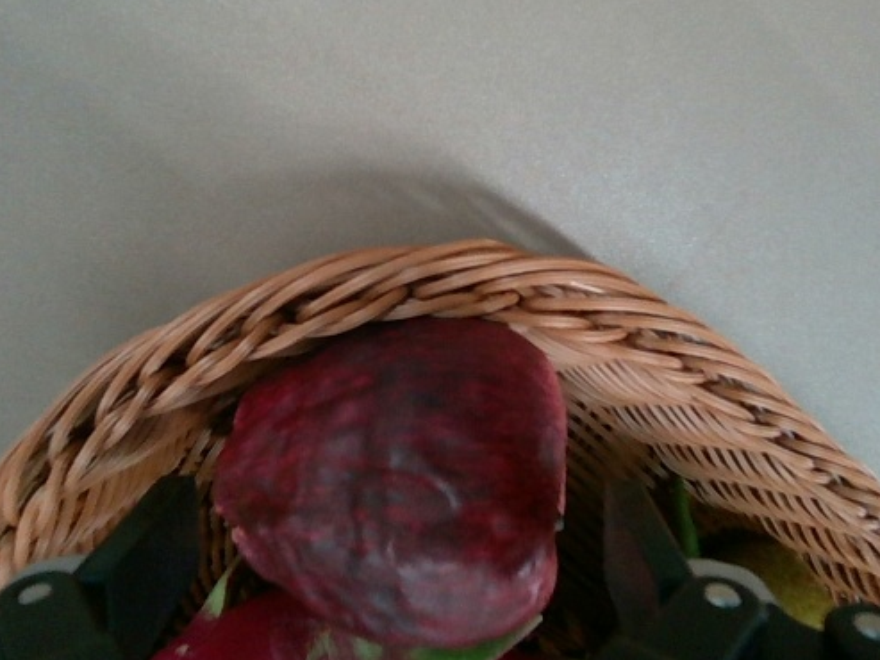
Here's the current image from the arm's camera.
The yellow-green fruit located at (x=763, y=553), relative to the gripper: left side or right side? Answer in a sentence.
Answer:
The lateral correction needed for the yellow-green fruit located at (x=763, y=553) is to the right.
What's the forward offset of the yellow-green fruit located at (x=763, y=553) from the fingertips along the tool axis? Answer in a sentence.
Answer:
Looking down the gripper's axis, the fingertips are behind the yellow-green fruit located at (x=763, y=553) by 6.1 centimetres.
